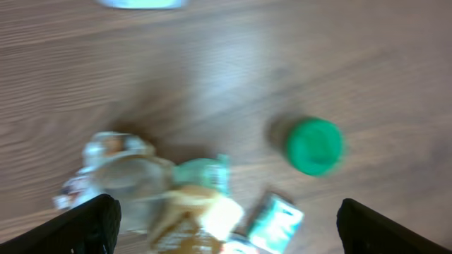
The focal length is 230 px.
- Which is nearer the right edge of the frame, the pale green packet at (203, 172) or the green disc?
A. the pale green packet
B. the green disc
- B. the green disc
- If every pixel's x is replaced by the image width minus x, which side of the green disc does the pale green packet at (203, 172) land on, left or right?
A. right
B. left
- A. right
